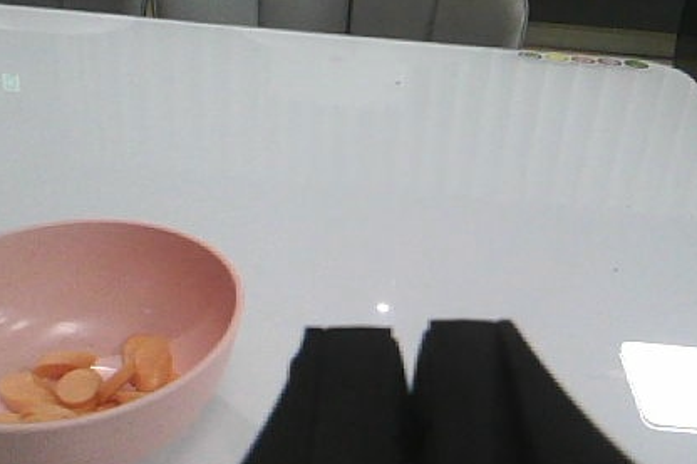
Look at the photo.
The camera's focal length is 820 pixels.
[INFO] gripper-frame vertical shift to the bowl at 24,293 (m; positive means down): 0.109
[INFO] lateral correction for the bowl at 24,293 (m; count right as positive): -0.163
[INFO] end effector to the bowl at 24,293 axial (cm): 21.7
